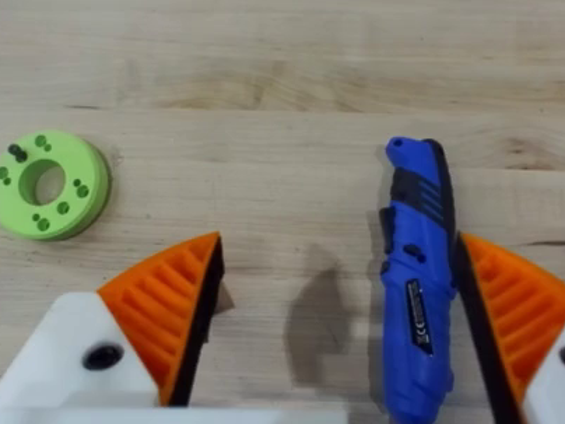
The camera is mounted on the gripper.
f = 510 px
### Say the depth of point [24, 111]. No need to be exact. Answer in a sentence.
Point [24, 111] has a depth from the camera of 46 centimetres.

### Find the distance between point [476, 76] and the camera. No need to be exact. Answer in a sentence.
From the lens, point [476, 76] is about 41 centimetres away.

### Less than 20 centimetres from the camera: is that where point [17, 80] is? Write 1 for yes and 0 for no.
0

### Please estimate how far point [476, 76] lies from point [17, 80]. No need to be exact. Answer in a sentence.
The direct distance between point [476, 76] and point [17, 80] works out to 39 centimetres.

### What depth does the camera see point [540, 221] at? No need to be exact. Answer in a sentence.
Relative to the camera, point [540, 221] sits at a depth of 38 centimetres.

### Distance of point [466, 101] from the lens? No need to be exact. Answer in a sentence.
The z-distance from the camera to point [466, 101] is 40 centimetres.

